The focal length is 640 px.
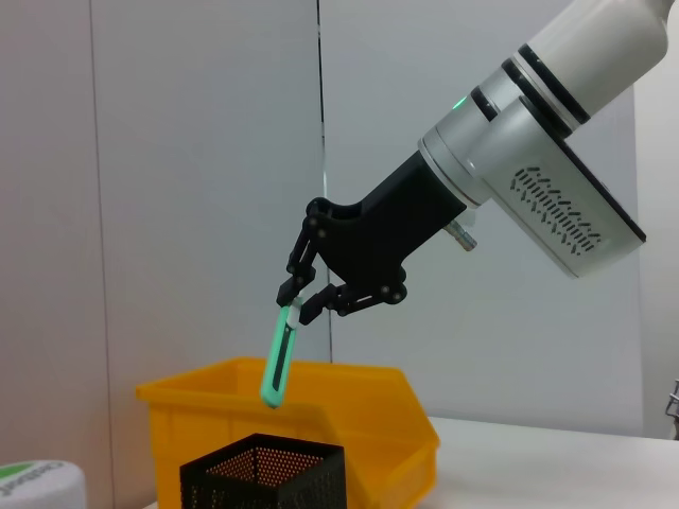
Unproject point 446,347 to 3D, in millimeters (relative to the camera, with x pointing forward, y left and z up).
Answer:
(865, -152, -121)

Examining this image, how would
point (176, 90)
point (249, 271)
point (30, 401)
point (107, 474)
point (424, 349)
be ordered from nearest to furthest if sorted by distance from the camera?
1. point (30, 401)
2. point (107, 474)
3. point (176, 90)
4. point (249, 271)
5. point (424, 349)

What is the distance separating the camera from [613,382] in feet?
2.56

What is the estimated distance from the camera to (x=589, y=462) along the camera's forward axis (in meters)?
0.66

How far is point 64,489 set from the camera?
0.16m

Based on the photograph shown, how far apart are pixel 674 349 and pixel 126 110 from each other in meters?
2.26

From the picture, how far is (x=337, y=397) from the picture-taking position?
59.3 centimetres

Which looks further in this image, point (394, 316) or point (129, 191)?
point (394, 316)

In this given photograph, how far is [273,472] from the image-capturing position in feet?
1.39

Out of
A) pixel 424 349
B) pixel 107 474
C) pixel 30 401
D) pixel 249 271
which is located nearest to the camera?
pixel 30 401

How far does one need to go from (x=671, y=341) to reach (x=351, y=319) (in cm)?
183.4

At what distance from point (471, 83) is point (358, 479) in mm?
570

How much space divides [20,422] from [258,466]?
19.8cm

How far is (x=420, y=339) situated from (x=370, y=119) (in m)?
0.31

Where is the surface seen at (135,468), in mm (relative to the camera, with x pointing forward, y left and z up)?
(594, 180, -193)

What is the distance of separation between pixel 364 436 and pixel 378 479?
0.04 metres

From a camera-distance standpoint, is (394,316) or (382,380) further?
(394,316)

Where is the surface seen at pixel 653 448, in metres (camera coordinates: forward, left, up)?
(0.700, -0.344, -0.205)

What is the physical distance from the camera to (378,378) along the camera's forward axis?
57.5 cm

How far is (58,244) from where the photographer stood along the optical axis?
20.76 inches

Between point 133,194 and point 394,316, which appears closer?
point 133,194

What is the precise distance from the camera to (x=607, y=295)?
780mm

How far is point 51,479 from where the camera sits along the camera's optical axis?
167 mm
